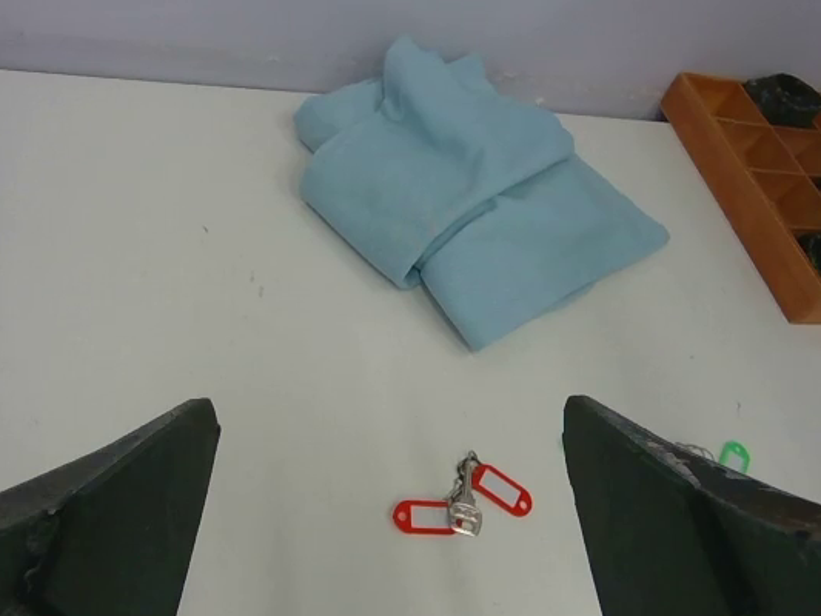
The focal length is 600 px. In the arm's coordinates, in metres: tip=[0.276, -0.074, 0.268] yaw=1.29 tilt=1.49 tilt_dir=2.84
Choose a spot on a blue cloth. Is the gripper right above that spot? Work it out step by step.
Blue cloth: at (453, 184)
Going straight down, the gripper lands at: (295, 604)
Offset right in the picture ≈ 0.097 m
Offset up in the picture ≈ 0.315 m
Picture right, in the arm's axes = (cos(yaw), sin(yaw)) = (cos(1.29), sin(1.29)) = (0.277, 0.961)
Picture up, in the arm's axes = (-sin(yaw), cos(yaw)) = (-0.961, 0.277)
Move = offset right · picture right + offset up · picture up = 0.097 · (0.277, 0.961) + 0.315 · (-0.961, 0.277) = (-0.276, 0.180) m
Target = tip + move = (0.276, -0.074) + (-0.276, 0.180) = (0.000, 0.106) m
Length of the move = √((-0.276)² + 0.180²) = 0.330 m
Lined up (within 0.02 m)? 0.330 ≥ 0.02, so no
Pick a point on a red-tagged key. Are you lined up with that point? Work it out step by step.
Red-tagged key: at (507, 493)
Going straight down, the gripper lands at: (295, 604)
Offset right in the picture ≈ 0.143 m
Offset up in the picture ≈ 0.078 m
Picture right, in the arm's axes = (cos(yaw), sin(yaw)) = (cos(1.29), sin(1.29)) = (0.277, 0.961)
Picture up, in the arm's axes = (-sin(yaw), cos(yaw)) = (-0.961, 0.277)
Move = offset right · picture right + offset up · picture up = 0.143 · (0.277, 0.961) + 0.078 · (-0.961, 0.277) = (-0.035, 0.159) m
Target = tip + move = (0.276, -0.074) + (-0.035, 0.159) = (0.241, 0.085) m
Length of the move = √((-0.035)² + 0.159²) = 0.163 m
Lined up (within 0.02 m)? 0.163 ≥ 0.02, so no
